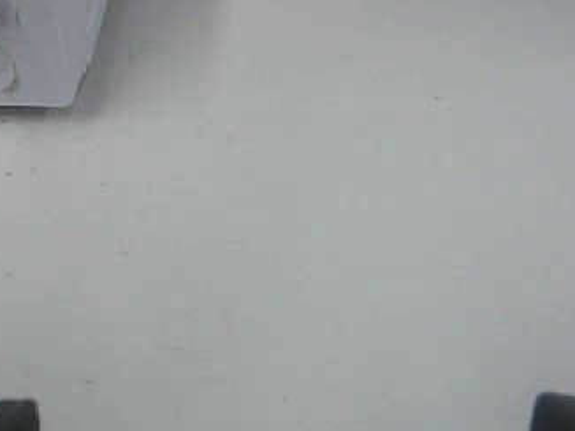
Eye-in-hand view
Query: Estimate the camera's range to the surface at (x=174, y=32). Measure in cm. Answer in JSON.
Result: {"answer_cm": 60.2}
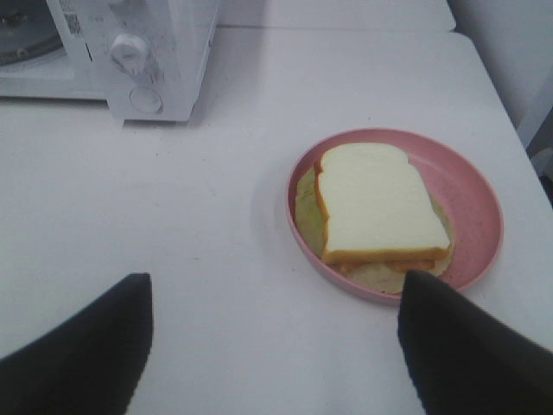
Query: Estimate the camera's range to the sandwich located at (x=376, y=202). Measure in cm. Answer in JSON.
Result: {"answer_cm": 39.4}
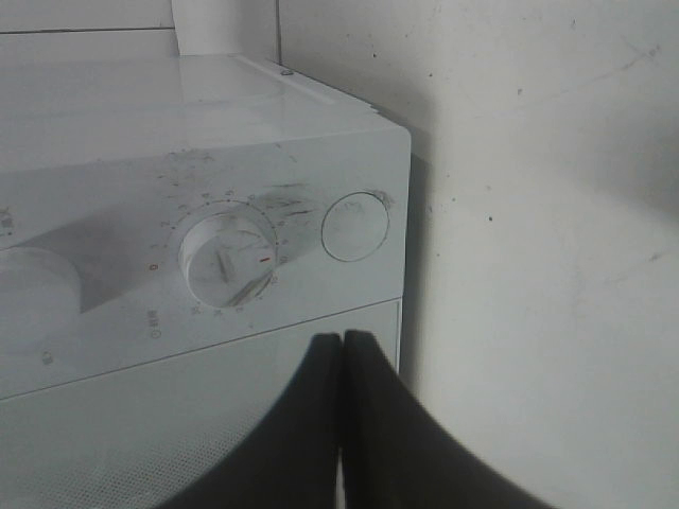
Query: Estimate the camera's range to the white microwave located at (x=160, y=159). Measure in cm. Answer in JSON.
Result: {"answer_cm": 20.4}
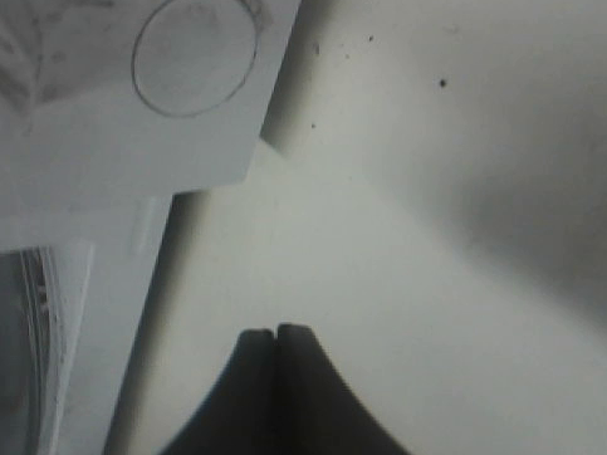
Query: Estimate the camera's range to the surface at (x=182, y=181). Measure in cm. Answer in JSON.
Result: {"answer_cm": 18.4}
